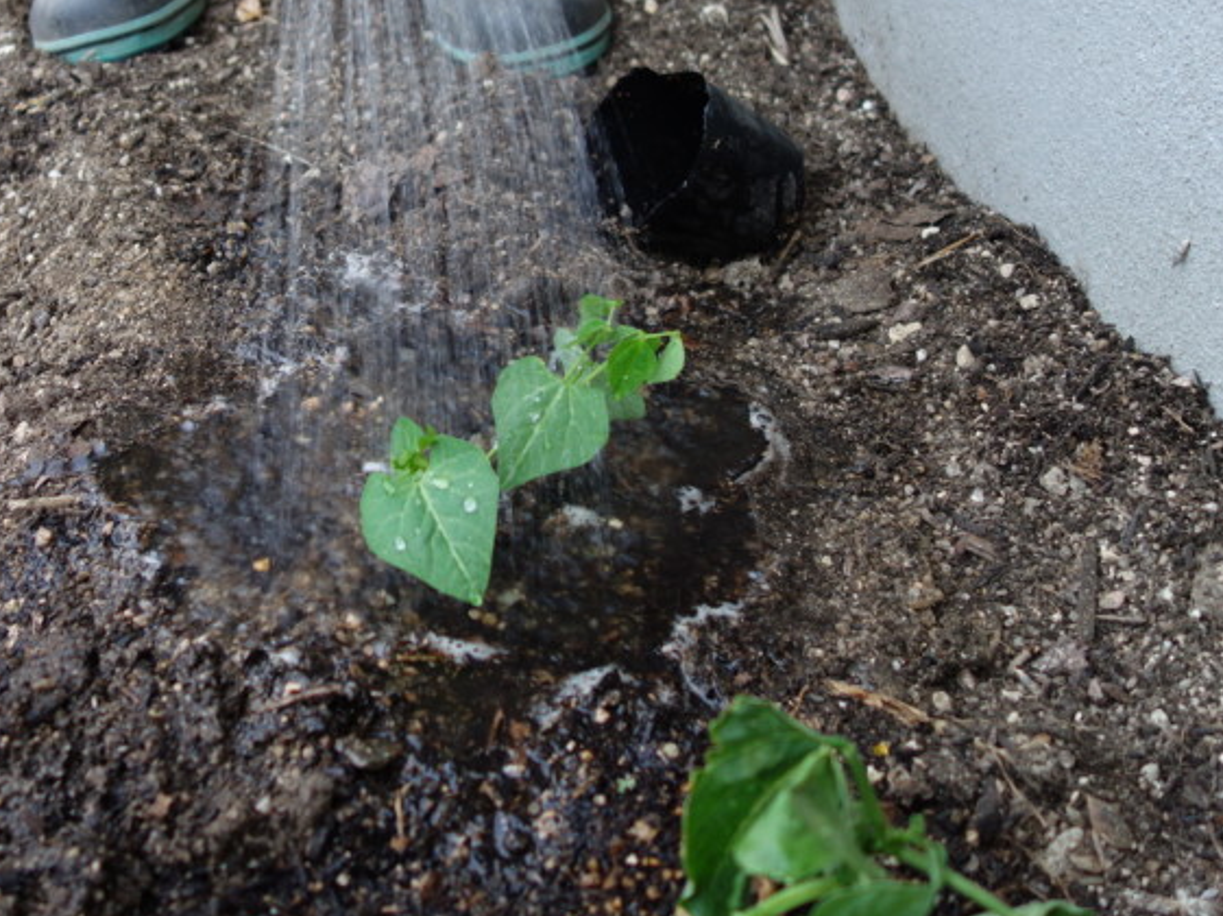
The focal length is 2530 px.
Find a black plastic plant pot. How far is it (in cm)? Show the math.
Location: (694, 169)
Opposite edges: (600, 105), (785, 230)
Apparent size = sqrt((785 - 600)^2 + (230 - 105)^2) = 223 px
Actual size ≈ 10.8 cm
Distance = focal length * actual size / apparent size = 2530 * 10.8 / 223 = 122.5 cm
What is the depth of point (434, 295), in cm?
120.0
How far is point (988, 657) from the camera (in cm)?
102.5
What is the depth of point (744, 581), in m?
1.06
